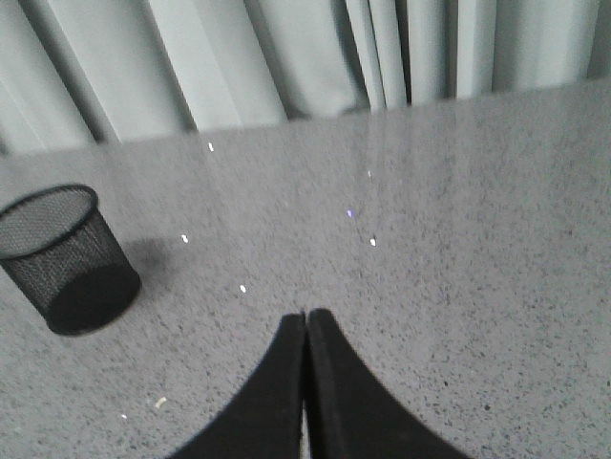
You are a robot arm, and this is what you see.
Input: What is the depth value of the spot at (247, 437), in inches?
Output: approximately 2.6 inches
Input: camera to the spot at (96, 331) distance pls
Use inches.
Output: approximately 15.3 inches
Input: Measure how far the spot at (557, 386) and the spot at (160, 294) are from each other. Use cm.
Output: approximately 31.0 centimetres
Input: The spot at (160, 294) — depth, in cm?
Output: approximately 41.1 centimetres
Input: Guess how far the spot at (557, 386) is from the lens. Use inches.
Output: approximately 11.3 inches
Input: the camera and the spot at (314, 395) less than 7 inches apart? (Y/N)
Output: Y
